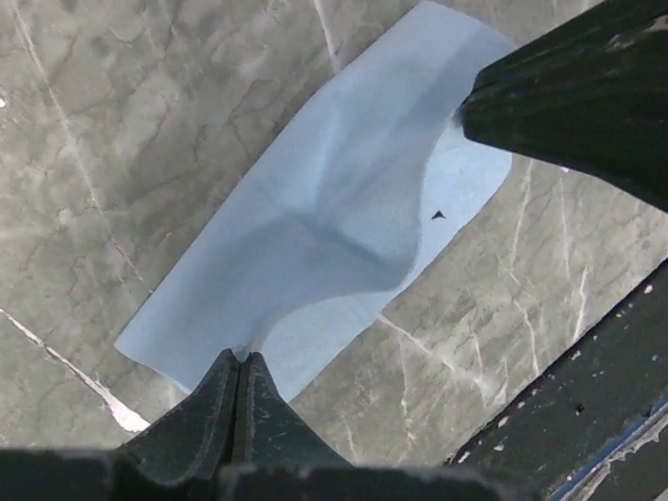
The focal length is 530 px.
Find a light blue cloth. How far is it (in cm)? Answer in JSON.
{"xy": [319, 239], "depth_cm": 16.9}
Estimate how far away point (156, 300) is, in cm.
16.3
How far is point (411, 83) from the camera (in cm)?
15.8
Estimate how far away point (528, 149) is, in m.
0.105
